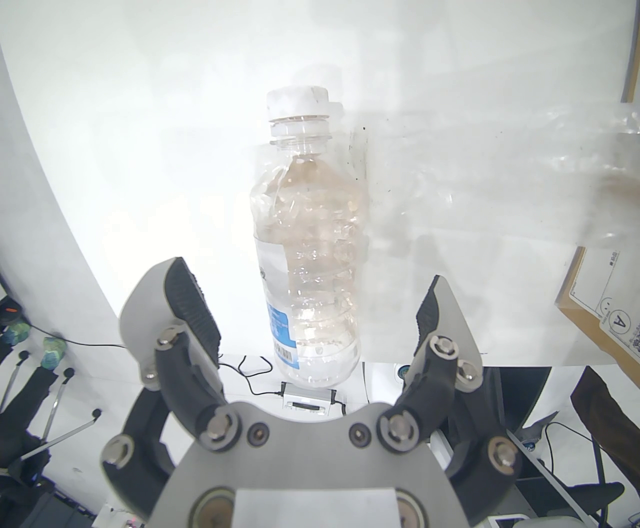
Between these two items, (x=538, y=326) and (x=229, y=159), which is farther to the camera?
(x=538, y=326)

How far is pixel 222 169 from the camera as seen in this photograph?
6.42 inches

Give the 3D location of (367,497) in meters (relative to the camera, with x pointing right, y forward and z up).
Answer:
(0.013, 0.052, -0.054)

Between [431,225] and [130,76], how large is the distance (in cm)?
22.1

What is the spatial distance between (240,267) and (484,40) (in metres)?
0.211

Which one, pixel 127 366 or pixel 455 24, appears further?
pixel 127 366

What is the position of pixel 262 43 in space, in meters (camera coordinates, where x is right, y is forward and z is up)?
(-0.027, 0.126, 0.123)

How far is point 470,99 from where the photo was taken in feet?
0.419

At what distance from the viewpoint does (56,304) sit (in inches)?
45.42

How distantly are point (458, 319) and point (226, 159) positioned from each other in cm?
16.3

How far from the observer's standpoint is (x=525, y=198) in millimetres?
150

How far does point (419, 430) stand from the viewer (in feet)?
0.203

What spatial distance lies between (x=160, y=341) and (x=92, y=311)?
1.505m

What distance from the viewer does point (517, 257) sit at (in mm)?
170

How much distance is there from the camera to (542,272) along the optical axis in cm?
17.3

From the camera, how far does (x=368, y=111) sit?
137 millimetres

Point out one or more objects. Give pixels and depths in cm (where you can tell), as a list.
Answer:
- blue-and-white label (281,325)
- table (150,100): 14.5 cm

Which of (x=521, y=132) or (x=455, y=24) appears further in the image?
(x=521, y=132)
